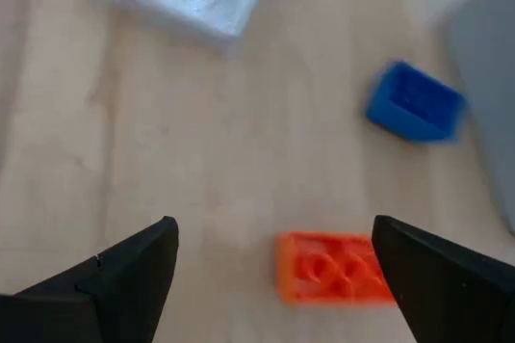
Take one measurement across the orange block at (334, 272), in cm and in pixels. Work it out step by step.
Physical size ≈ 3.2 cm
Edges: (334, 233), (334, 304)
Size in pixels = 304 - 233 = 71 px
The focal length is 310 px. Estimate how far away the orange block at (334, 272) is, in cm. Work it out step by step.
Distance = focal length · physical size / size in pixels = 310 · 3.2 / 71 = 14.0 cm
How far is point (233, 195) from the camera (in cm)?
16.4
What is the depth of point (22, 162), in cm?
14.7
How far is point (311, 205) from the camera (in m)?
0.172
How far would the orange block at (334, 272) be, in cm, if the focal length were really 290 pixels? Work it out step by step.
Distance = focal length · physical size / size in pixels = 290 · 3.2 / 71 = 13.1 cm
